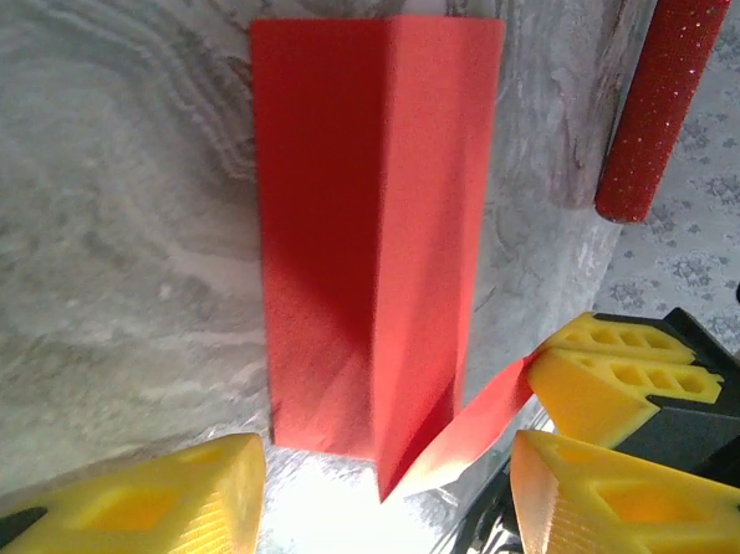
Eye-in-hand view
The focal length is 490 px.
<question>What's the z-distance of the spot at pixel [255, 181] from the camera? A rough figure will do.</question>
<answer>~9cm.</answer>
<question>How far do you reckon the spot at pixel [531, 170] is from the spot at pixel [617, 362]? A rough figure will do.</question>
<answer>~10cm.</answer>
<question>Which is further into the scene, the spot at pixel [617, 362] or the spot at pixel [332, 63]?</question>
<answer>The spot at pixel [617, 362].</answer>
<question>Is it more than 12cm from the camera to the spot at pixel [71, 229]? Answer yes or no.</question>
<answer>No.</answer>
